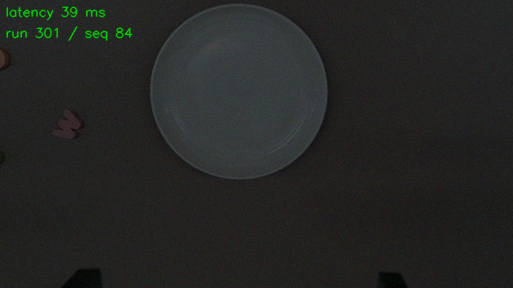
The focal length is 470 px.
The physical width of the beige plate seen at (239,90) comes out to 0.199 m.
